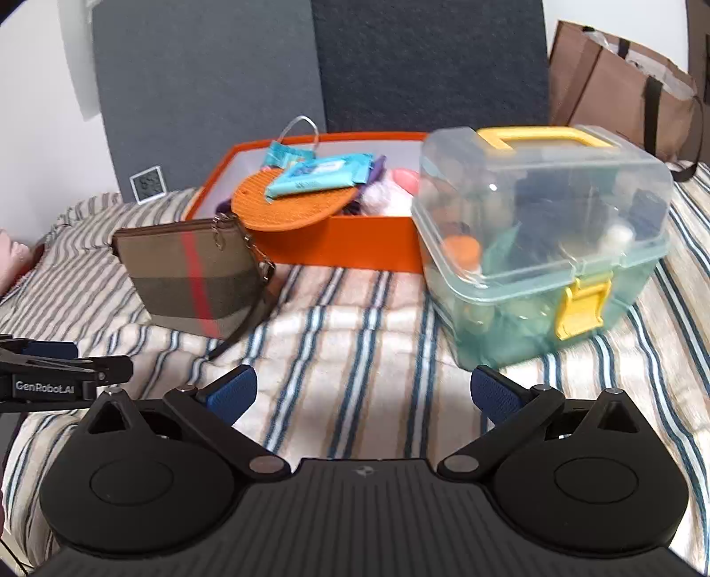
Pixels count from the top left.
I'd like to know the distance between the surface at (x=218, y=422) and the small clock seen at (x=149, y=183). Report lengths in millimetres.
=> about 689 mm
I'd like to know the distance between the brown canvas pouch seen at (x=191, y=280) and the orange box seen at (x=346, y=249). Report lengths in millimetres.
=> about 161 mm
I'd like to know the distance between the blue wipes pack seen at (x=320, y=175) and the orange honeycomb mat seen at (x=284, y=209). Report lengths in millimetres.
=> about 49 mm
